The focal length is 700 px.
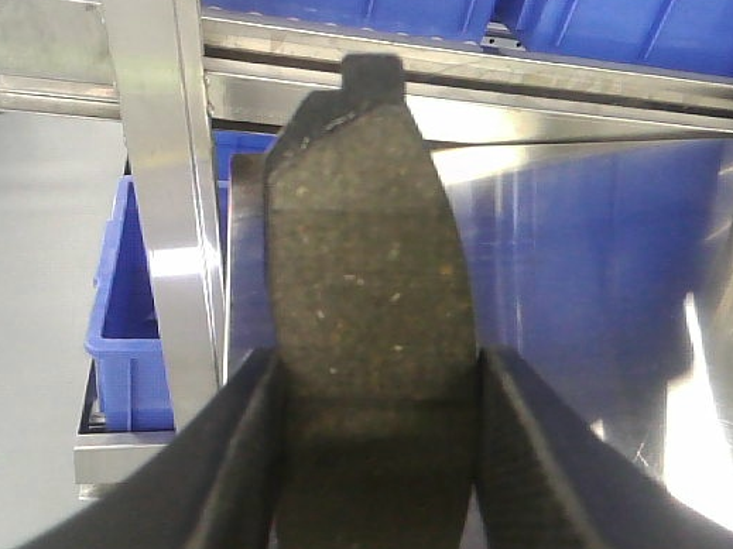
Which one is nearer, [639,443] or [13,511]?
[639,443]

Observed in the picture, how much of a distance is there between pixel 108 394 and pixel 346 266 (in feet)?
2.60

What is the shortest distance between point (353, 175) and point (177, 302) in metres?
0.56

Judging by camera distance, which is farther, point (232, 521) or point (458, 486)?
point (458, 486)

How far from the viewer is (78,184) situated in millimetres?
1962

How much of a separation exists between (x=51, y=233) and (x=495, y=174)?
1510 millimetres

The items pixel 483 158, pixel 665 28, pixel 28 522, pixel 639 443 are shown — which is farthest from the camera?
pixel 28 522

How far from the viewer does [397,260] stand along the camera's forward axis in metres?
0.11

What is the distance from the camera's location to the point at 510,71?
62.3 centimetres

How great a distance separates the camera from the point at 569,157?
1.961 ft

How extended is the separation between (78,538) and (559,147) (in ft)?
1.96

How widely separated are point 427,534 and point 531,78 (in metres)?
0.58

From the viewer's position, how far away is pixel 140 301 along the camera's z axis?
92.5cm

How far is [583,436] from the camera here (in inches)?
3.60

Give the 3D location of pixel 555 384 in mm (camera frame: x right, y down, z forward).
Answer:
(106, 61, 394)

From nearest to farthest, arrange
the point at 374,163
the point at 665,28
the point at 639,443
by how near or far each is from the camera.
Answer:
the point at 374,163, the point at 639,443, the point at 665,28

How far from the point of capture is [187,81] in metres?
0.52

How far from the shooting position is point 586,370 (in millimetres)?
403

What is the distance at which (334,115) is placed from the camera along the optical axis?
0.11m

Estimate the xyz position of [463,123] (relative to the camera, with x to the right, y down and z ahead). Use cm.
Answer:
(8.6, -13.3, 60.2)

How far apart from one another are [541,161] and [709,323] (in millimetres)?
209

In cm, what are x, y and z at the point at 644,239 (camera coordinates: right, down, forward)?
(20.7, -2.6, 51.3)

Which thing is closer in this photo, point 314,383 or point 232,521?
point 232,521
